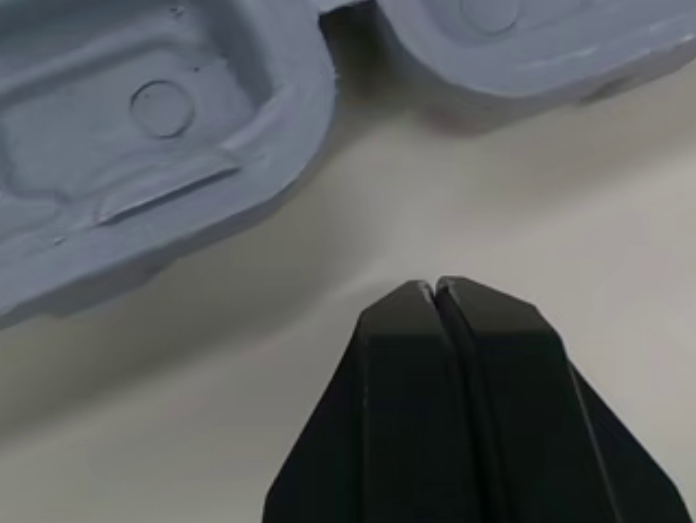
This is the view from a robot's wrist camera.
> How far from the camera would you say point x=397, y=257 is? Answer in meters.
I'd say 0.107 meters.
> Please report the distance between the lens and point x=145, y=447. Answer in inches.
About 4.0 inches.
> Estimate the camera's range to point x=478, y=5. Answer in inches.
Looks like 4.2 inches.
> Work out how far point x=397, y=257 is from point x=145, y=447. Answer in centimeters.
Somewhere around 3.8 centimeters.
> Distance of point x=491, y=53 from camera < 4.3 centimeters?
No
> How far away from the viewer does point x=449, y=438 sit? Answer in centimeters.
Depth: 6.7 centimeters.
